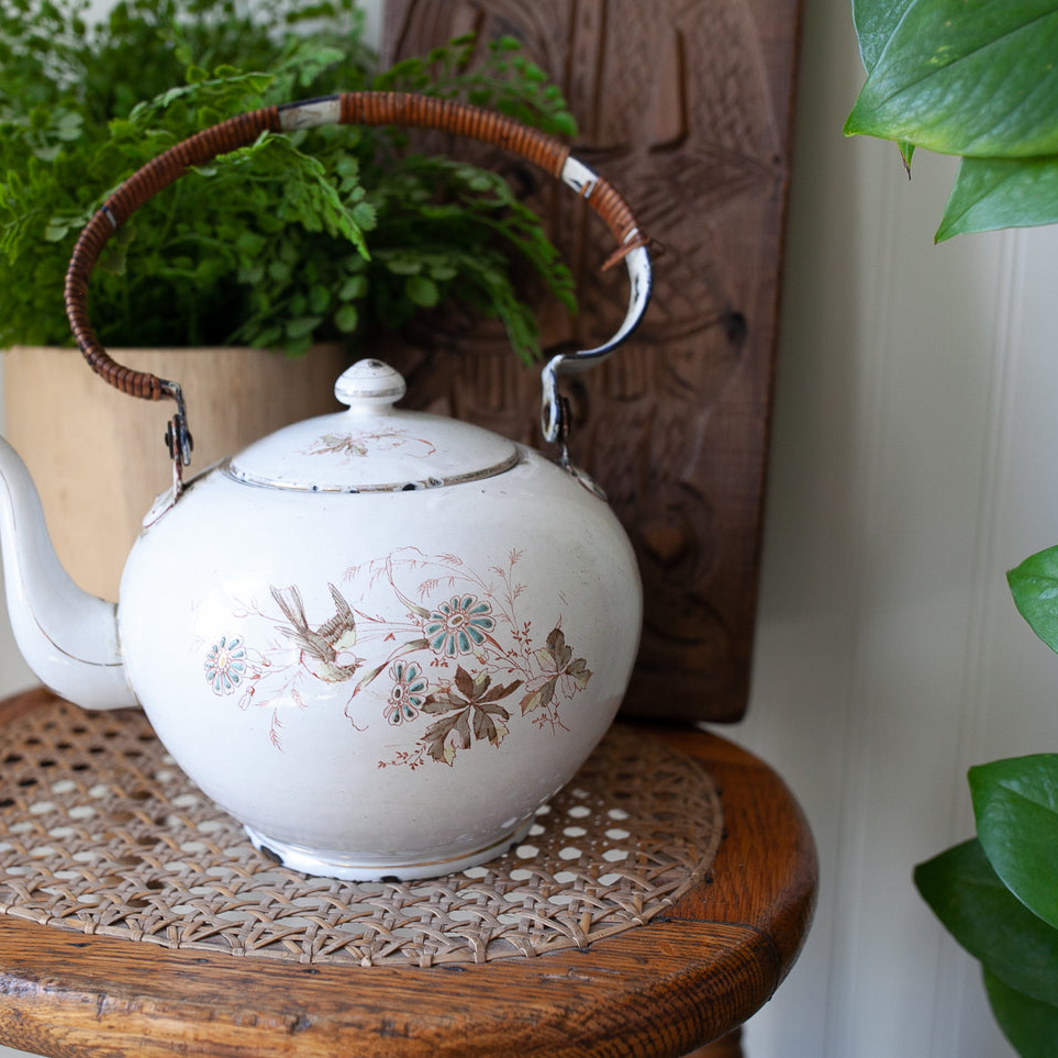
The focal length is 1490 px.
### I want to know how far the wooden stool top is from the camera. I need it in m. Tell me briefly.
0.441 m from the camera.

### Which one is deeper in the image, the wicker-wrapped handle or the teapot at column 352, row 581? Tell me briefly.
The more distant is the wicker-wrapped handle.

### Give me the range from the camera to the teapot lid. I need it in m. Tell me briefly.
Looks like 0.503 m.

